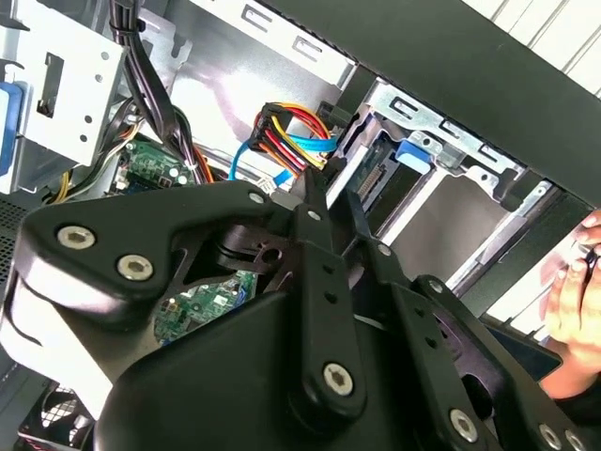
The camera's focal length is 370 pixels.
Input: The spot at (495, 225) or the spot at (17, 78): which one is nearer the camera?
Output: the spot at (17, 78)
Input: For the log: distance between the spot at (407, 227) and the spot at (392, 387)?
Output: 25.9 centimeters
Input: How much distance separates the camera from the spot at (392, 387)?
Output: 7.9 centimeters
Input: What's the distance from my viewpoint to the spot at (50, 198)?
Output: 34.1 centimeters
